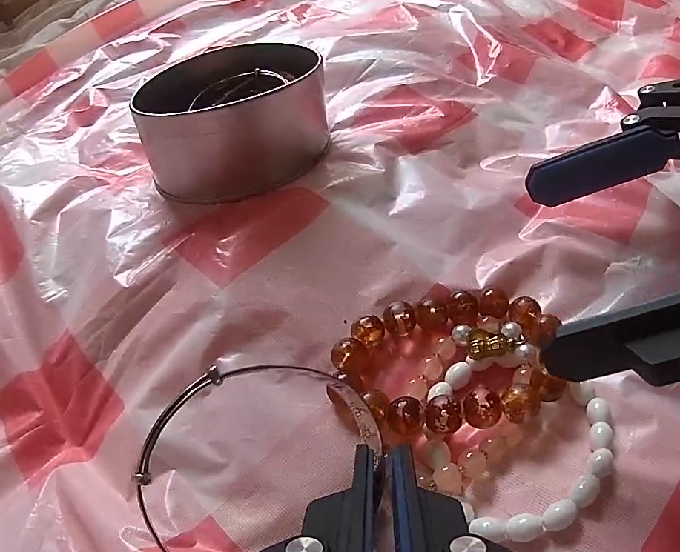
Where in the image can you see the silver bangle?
(201, 454)

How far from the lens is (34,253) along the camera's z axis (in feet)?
0.636

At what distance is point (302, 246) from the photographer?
178 millimetres

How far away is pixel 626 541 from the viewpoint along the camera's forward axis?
89 millimetres

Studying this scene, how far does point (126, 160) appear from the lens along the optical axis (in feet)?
0.819

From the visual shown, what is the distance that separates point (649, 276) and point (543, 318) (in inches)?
1.92

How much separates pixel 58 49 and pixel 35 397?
0.438 meters

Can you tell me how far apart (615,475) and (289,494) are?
0.311 ft

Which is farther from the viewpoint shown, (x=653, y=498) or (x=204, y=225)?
(x=204, y=225)

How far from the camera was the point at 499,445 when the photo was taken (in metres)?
0.120

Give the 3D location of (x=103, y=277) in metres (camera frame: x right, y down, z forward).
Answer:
(-0.105, -0.003, 0.184)

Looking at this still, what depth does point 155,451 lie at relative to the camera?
134 millimetres

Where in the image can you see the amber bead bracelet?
(444, 366)

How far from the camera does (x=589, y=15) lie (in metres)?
0.360

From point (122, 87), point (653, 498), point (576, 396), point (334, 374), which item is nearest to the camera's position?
point (653, 498)

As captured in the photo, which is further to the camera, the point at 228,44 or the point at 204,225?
the point at 228,44

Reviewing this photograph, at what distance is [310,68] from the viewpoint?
223 millimetres

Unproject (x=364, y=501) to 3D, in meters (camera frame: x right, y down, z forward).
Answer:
(0.005, 0.048, 0.090)

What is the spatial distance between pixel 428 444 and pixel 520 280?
7.4cm
